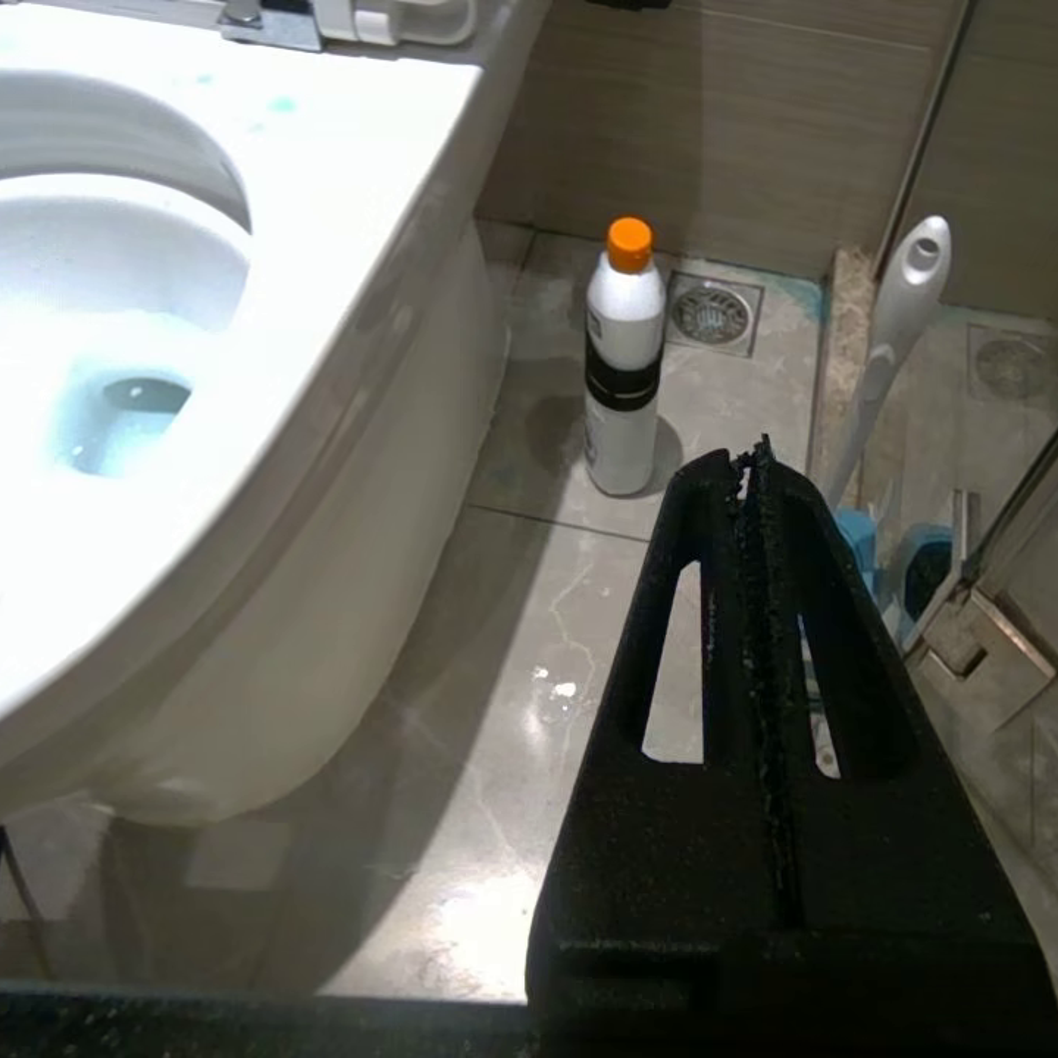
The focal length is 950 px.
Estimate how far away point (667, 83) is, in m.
0.828
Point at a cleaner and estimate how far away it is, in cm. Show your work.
Location: (623, 362)
Edges: (585, 357), (660, 357)
Apparent span = 660 - 585 = 75 px
Actual span: about 5.6 cm
Distance = focal length * actual span / apparent span = 950 * 5.6 / 75 = 70.9 cm
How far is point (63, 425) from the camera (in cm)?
59.0
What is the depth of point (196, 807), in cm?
65.1
